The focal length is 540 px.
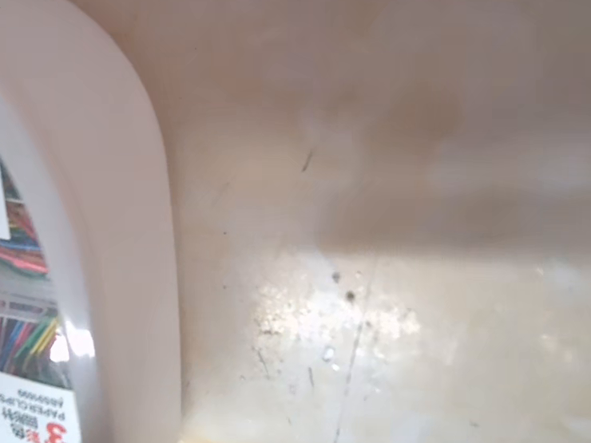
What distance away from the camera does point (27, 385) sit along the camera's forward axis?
0.13 meters

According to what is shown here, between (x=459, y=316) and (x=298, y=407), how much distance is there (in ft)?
0.15

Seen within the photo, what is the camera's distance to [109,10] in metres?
0.12

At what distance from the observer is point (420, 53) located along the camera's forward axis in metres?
0.12

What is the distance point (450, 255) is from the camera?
130 millimetres

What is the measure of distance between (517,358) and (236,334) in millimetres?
63

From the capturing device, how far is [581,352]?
135mm

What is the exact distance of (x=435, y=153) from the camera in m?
0.12

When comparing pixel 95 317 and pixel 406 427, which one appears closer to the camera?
pixel 95 317

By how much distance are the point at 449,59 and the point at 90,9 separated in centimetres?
7.7

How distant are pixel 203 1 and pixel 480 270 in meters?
0.08

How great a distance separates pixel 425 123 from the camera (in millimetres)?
121

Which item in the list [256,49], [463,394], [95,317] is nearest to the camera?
[95,317]

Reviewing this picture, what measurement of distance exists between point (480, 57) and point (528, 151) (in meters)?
0.02

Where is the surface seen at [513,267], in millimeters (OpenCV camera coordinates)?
(42, 9, 130)

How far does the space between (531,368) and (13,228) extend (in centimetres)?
12.0

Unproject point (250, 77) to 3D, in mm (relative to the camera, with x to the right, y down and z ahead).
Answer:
(-11, -29, 121)

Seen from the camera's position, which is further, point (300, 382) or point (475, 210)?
point (300, 382)

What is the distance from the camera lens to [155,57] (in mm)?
121

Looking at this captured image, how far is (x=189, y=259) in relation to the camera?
5.45 inches

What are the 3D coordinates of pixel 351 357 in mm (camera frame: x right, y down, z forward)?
(12, 32, 142)

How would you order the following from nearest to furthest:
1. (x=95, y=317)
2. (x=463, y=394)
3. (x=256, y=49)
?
(x=95, y=317) → (x=256, y=49) → (x=463, y=394)
